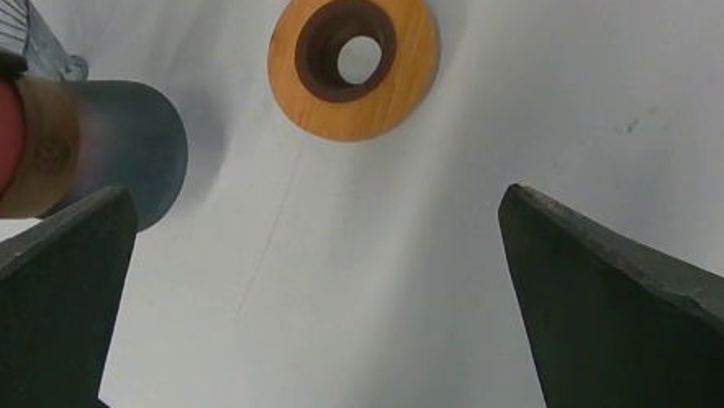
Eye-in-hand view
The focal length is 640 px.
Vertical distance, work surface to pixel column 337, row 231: 0.000 m
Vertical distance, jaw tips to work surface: 0.199 m
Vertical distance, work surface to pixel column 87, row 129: 0.111 m
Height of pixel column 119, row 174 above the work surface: 0.084 m
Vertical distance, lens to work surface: 0.333 m
